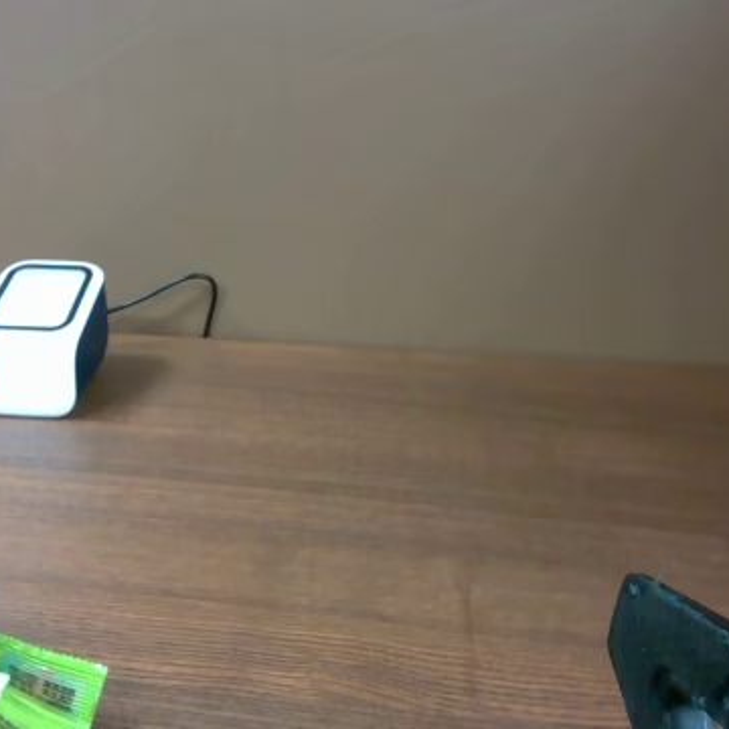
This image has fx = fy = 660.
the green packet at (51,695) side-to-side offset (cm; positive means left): 10.4
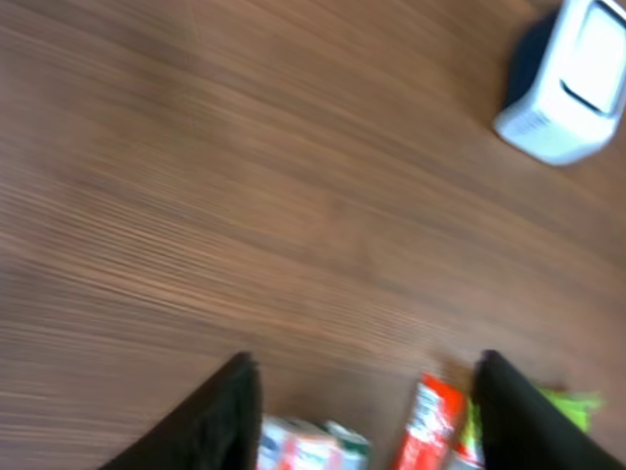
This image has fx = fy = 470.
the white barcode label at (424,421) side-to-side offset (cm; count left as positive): -3.9
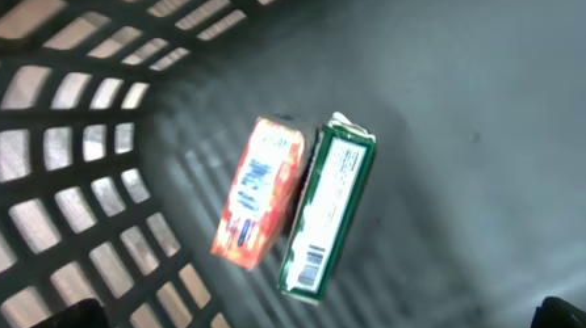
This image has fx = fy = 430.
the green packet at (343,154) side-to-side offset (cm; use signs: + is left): -1.1
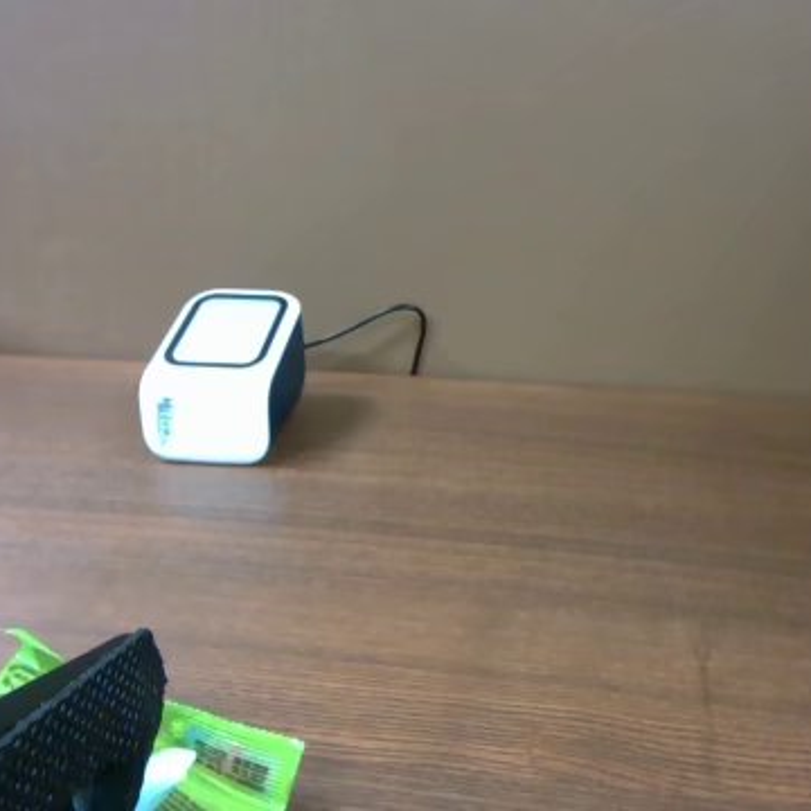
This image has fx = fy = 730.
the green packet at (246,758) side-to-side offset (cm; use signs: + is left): 10.1
